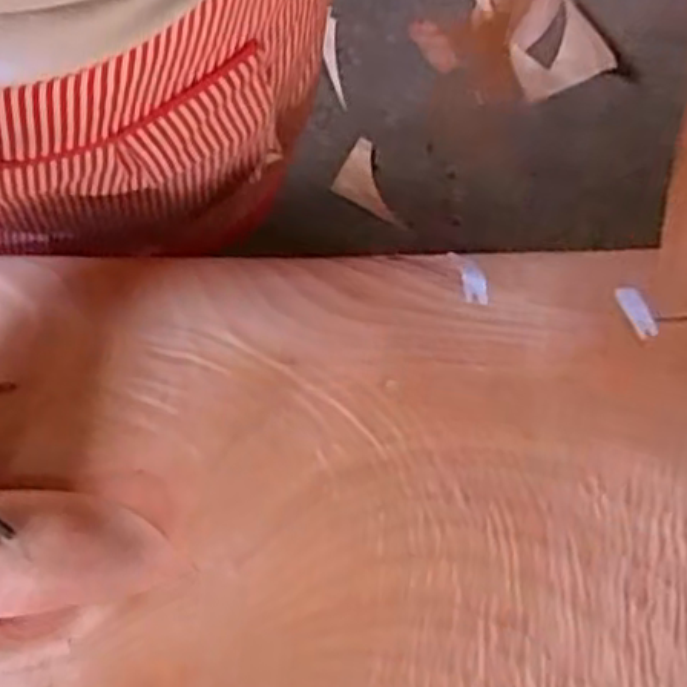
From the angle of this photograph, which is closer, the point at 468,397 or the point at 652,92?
the point at 468,397

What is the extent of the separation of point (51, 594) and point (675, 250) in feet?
1.39

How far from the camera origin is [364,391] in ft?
1.79

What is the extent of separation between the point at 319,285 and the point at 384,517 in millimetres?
144

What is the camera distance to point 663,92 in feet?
4.63

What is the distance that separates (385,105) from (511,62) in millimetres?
196

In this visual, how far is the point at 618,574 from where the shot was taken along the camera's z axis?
0.55 m

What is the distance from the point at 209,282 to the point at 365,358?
102mm

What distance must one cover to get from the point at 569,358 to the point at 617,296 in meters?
0.05

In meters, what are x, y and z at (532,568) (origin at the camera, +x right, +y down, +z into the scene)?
(0.100, 0.125, 0.535)

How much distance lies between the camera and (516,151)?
1.41m

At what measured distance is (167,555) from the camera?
49.0 centimetres

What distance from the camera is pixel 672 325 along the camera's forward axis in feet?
1.97

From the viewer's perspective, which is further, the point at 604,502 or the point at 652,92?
the point at 652,92

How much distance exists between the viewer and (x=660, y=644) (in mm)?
542

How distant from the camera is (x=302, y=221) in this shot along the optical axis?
1.37 m

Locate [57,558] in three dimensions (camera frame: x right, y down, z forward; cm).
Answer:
(-15.4, 11.7, 47.8)

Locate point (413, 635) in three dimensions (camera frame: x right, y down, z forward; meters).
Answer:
(0.036, 0.160, 0.516)

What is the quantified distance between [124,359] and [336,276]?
0.14 m

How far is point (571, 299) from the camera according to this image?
1.937 feet

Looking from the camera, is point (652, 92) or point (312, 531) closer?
point (312, 531)
